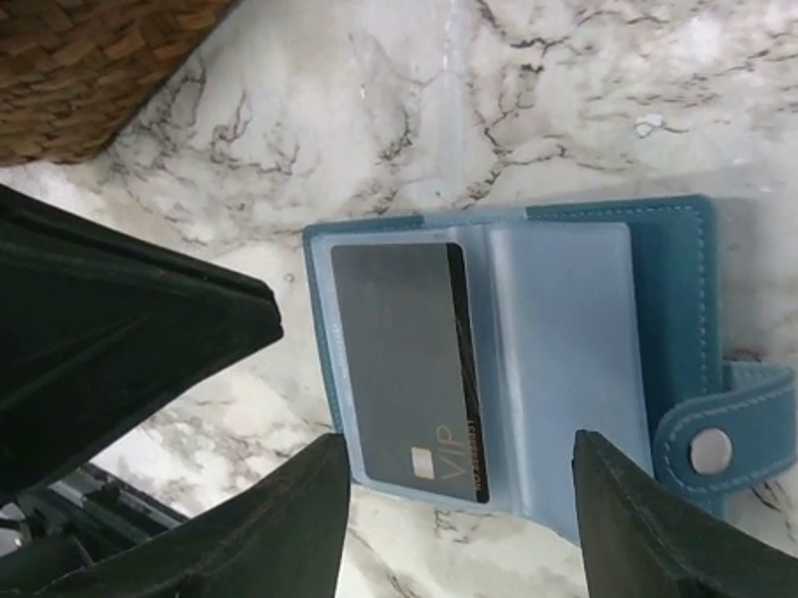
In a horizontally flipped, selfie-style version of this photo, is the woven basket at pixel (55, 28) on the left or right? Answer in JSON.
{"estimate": "right"}

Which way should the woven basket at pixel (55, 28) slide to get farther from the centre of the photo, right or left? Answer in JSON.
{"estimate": "left"}

